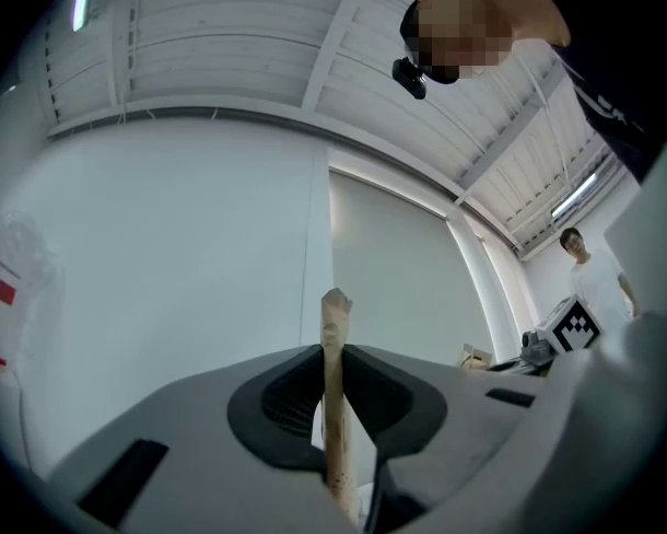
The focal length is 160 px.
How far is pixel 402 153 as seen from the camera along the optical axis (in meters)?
1.323

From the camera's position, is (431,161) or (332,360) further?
(431,161)

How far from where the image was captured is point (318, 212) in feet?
2.341

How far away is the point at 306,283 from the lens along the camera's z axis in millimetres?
510

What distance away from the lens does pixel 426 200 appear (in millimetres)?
1643

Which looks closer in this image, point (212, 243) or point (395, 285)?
point (212, 243)

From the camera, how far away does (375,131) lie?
132.0cm

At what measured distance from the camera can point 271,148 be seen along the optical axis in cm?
90.1

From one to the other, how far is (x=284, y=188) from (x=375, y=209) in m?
0.787

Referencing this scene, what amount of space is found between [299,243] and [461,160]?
2.278 metres

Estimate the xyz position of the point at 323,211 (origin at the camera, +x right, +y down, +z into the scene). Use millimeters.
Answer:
(-47, -251, 722)

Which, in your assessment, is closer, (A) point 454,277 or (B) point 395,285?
(B) point 395,285

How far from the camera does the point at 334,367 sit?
94 millimetres

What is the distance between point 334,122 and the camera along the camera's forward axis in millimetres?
1093

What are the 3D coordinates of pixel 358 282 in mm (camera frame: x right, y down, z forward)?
(126, 82, 836)

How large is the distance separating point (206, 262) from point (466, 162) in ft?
8.658

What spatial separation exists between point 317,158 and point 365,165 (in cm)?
53.1
